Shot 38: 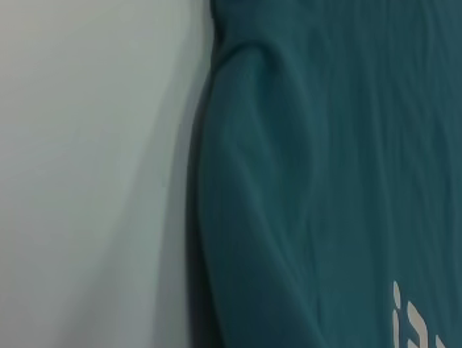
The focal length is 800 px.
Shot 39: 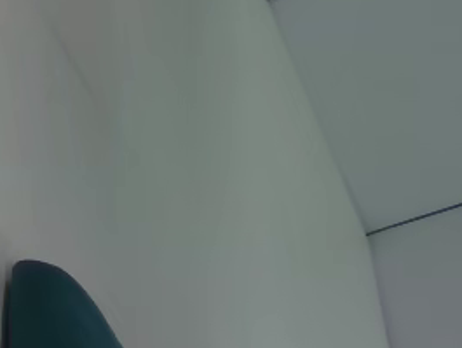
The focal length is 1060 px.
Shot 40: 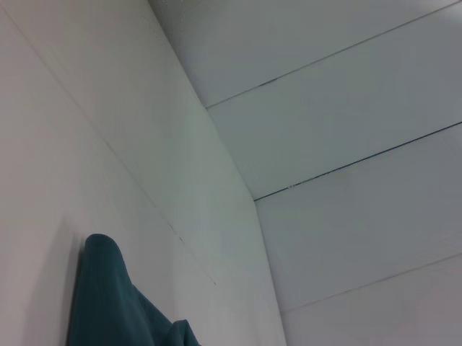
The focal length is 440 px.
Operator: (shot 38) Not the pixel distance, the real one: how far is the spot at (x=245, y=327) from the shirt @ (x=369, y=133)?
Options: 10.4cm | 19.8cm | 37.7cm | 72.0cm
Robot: 19.8cm
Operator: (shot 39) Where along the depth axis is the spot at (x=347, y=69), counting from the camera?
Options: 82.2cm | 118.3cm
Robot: 118.3cm
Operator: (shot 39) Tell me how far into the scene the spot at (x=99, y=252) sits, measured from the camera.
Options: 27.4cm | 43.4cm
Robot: 43.4cm
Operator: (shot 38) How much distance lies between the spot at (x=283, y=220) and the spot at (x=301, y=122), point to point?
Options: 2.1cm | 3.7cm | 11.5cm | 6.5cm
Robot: 3.7cm
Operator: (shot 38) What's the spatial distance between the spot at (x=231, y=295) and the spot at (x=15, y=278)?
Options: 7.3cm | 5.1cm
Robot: 7.3cm
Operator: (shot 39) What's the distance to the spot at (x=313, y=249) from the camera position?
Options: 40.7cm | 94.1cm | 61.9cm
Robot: 94.1cm
